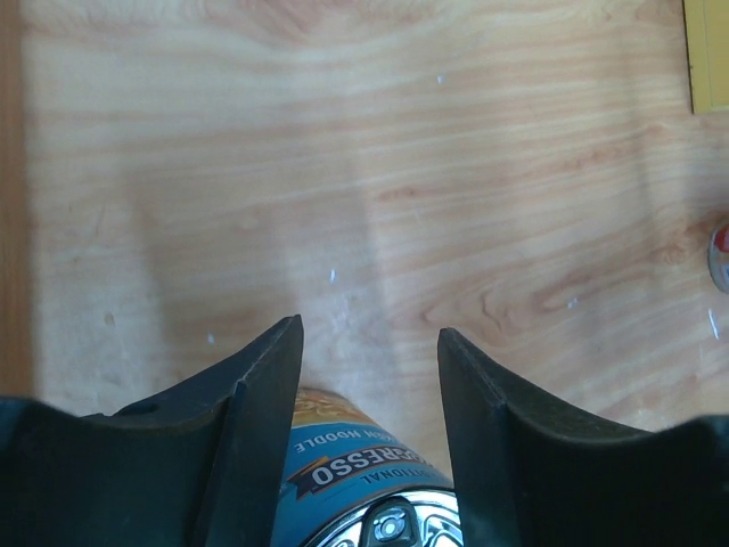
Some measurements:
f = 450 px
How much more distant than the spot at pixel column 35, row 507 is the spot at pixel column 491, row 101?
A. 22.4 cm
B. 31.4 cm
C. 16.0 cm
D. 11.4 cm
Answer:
A
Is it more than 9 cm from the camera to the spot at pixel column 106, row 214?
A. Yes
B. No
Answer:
A
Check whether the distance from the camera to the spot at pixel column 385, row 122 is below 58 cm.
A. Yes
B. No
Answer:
A
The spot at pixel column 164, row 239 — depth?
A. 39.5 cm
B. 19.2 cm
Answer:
B
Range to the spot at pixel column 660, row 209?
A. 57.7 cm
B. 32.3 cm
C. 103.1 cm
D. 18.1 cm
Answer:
B
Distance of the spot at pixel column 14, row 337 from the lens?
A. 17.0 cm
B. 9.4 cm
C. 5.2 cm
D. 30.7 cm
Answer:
A
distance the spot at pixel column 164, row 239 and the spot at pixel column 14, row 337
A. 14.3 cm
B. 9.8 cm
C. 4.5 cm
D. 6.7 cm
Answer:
D
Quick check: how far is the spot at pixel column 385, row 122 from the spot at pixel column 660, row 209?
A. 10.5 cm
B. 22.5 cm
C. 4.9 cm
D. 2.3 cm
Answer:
B
